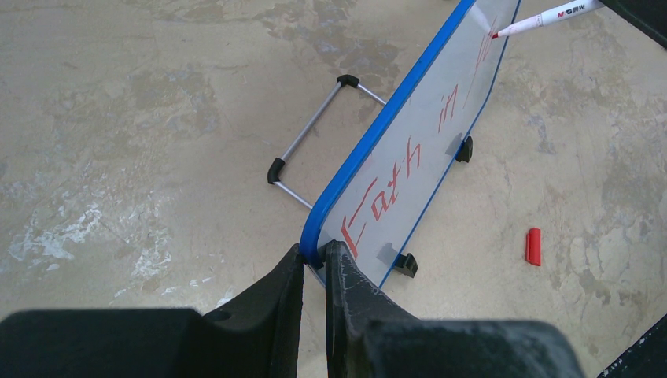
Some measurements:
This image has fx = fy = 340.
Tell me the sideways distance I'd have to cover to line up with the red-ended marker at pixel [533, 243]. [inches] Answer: 9.0 inches to the right.
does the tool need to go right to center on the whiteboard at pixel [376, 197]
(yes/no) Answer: Yes.
